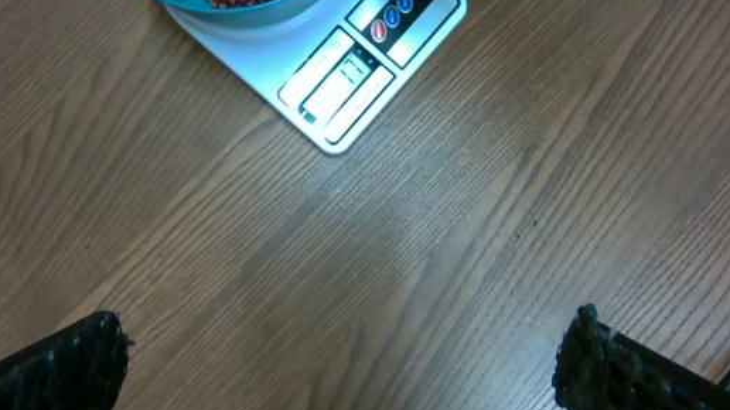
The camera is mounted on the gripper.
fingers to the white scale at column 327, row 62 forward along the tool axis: 256 mm
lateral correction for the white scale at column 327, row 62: left
